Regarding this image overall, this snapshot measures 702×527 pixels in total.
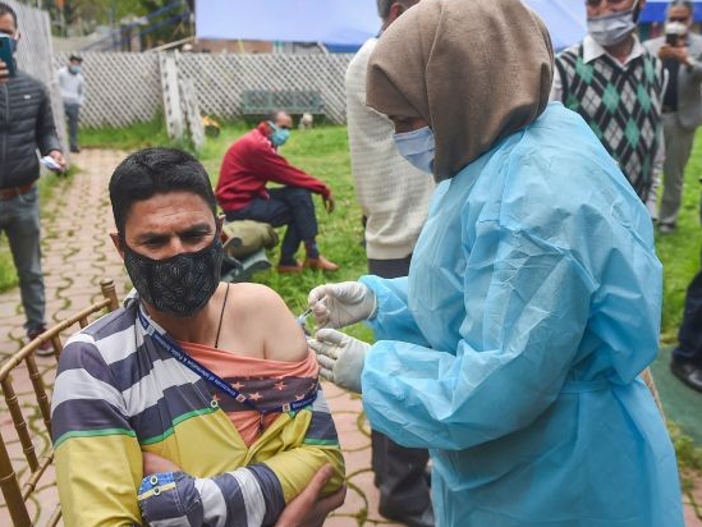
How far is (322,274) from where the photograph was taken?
4925 millimetres

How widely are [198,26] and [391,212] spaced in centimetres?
1309

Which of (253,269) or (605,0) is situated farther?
(253,269)

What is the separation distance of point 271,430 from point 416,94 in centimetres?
80

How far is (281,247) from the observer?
16.4 ft

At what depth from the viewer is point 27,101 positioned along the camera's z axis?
138 inches

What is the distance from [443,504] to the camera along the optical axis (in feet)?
4.82

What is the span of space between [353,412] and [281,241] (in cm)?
258

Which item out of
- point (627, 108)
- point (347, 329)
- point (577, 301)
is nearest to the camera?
point (577, 301)

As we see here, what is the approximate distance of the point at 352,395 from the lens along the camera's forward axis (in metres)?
3.32

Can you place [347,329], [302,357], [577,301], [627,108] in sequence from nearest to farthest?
[577,301] < [302,357] < [627,108] < [347,329]

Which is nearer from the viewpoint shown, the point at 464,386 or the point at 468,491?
the point at 464,386

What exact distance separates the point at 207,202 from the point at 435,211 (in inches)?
21.1

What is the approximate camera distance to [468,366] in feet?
3.58

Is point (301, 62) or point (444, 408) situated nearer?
point (444, 408)

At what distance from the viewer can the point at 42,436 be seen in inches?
117

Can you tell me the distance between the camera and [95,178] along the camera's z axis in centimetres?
881

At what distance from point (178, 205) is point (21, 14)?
8.41 m

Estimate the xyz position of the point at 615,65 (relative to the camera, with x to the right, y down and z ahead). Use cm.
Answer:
(108, -81, 265)

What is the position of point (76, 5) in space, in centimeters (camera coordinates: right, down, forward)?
(-1428, -1339, 3158)

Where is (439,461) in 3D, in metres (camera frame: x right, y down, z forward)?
(0.19, 0.44, 1.43)

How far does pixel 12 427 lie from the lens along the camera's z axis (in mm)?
3027

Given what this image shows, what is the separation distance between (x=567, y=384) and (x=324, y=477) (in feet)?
1.89
